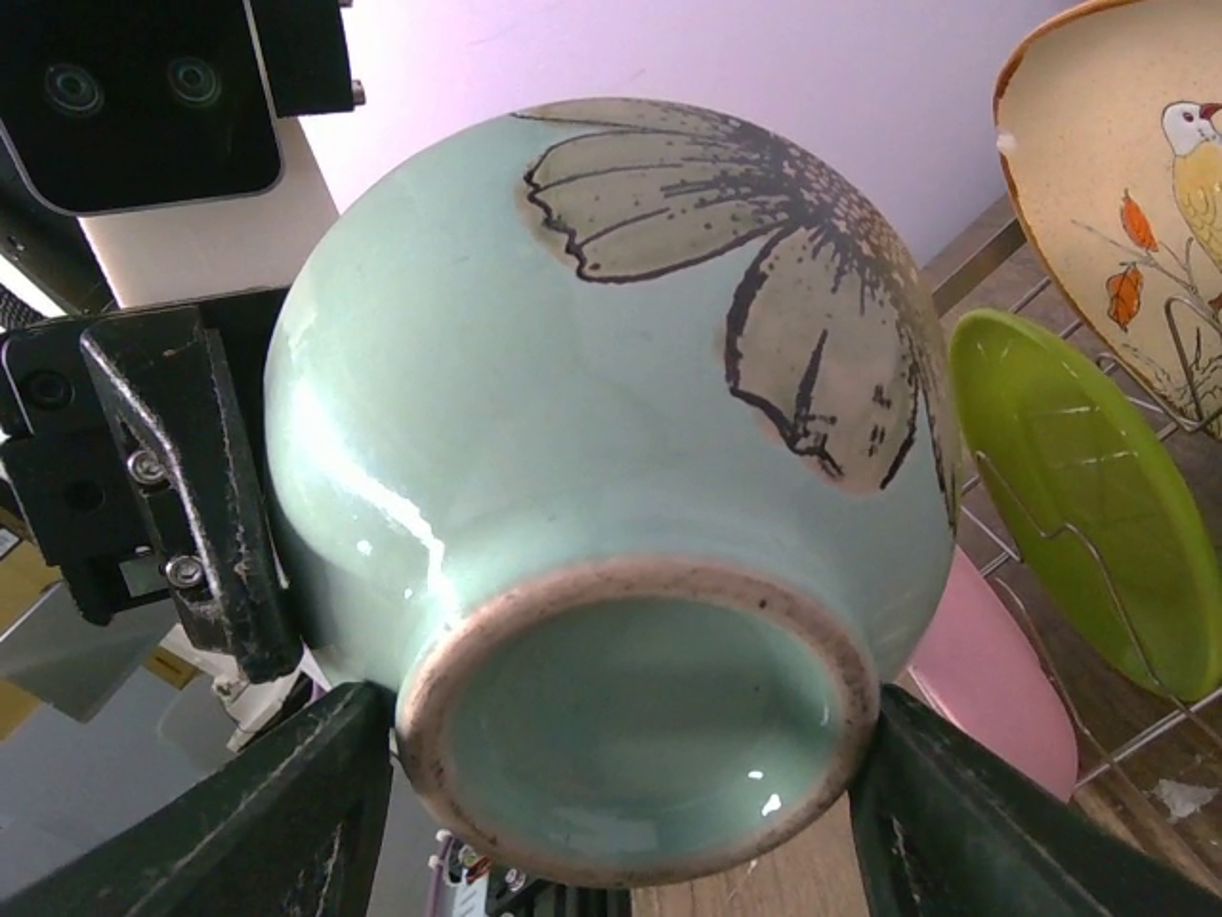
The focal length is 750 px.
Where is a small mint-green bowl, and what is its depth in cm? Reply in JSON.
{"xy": [613, 438], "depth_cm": 7.7}
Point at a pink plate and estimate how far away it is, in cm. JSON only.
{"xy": [978, 669], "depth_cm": 19.1}
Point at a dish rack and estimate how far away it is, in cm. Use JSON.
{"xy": [1110, 759], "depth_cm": 26.9}
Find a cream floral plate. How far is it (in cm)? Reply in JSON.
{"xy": [1110, 96], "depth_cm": 24.8}
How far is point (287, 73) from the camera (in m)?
0.138
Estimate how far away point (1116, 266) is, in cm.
31.1
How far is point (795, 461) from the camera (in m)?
0.081
